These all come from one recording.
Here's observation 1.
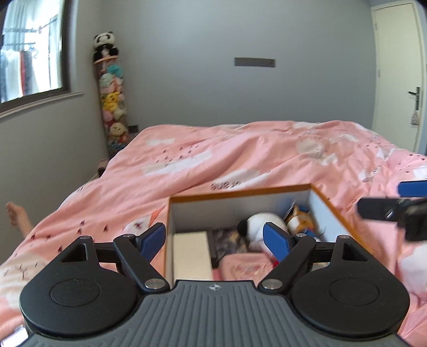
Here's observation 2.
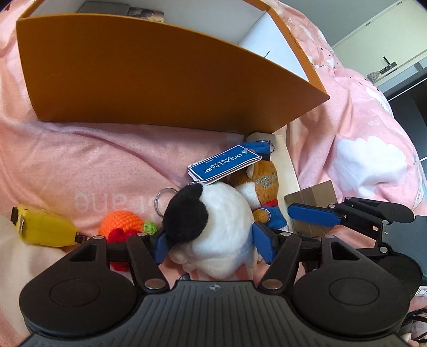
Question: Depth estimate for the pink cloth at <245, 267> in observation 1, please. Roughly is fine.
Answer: Looks like 31 cm.

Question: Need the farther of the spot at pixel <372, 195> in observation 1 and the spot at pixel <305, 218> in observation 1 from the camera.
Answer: It's the spot at pixel <372, 195> in observation 1.

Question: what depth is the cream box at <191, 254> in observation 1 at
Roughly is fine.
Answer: Maybe 31 cm.

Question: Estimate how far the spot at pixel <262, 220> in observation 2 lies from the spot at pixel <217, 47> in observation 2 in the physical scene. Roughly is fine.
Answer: Around 15 cm.

